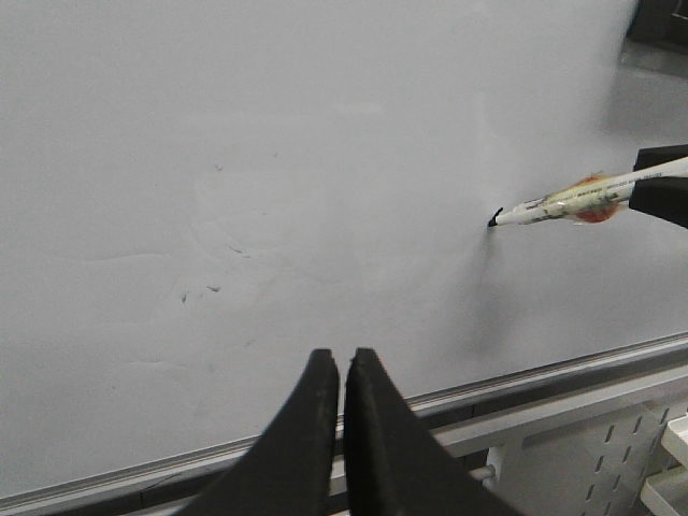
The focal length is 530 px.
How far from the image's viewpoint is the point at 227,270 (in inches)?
12.16

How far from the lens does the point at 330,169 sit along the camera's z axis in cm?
30.9

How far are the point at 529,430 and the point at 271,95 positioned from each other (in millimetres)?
373

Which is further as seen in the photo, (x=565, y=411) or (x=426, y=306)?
(x=565, y=411)

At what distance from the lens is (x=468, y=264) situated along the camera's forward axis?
1.239 ft

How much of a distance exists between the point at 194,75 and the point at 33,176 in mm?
90

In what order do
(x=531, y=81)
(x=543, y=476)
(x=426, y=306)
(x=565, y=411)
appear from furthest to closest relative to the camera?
(x=543, y=476) → (x=565, y=411) → (x=426, y=306) → (x=531, y=81)

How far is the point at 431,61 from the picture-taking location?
1.015 feet

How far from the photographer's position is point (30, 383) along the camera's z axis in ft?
0.96

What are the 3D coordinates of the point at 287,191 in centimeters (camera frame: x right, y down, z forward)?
(-3.3, -2.6, 30.5)

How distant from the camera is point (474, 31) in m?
0.31

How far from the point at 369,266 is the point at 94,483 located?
0.713ft

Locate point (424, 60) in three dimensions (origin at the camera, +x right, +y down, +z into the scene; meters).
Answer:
(0.046, -0.101, 0.307)

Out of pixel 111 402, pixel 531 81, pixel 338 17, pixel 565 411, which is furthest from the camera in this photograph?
pixel 565 411

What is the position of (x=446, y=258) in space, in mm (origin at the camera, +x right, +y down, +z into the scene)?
(71, 15, 368)

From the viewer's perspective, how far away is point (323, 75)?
0.944 feet

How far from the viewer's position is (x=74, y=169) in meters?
0.26

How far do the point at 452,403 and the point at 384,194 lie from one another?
19.3 cm

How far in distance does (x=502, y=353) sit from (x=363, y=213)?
18.6 cm

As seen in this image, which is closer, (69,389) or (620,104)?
(69,389)

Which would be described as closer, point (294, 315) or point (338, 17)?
point (338, 17)

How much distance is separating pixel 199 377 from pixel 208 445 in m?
0.06

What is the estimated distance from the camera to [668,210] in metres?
0.29
